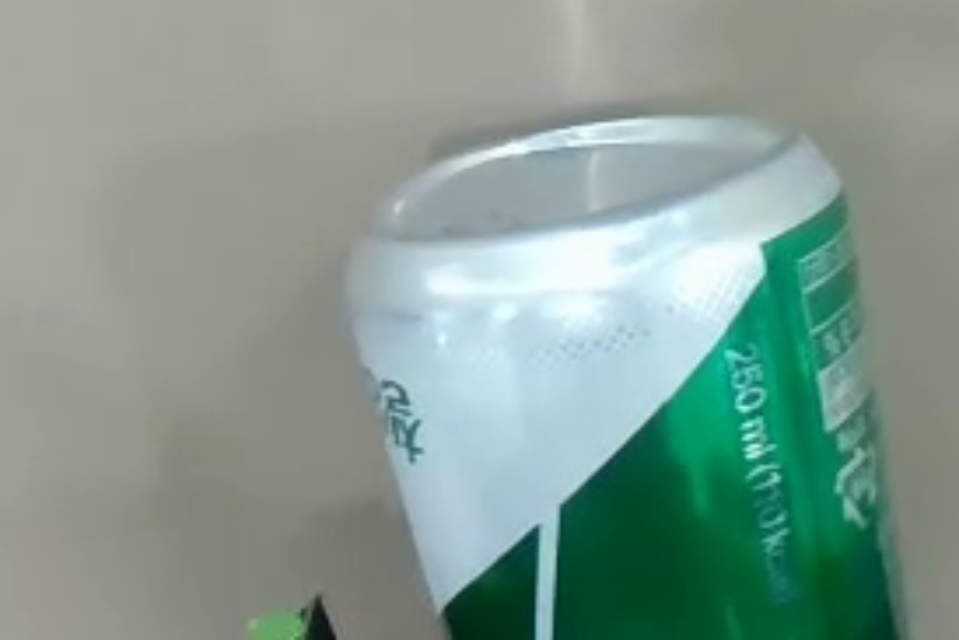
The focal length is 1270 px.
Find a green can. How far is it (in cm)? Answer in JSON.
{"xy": [610, 309], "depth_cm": 11.1}
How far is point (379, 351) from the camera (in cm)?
12.1
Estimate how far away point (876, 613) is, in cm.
12.7
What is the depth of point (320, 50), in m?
0.16
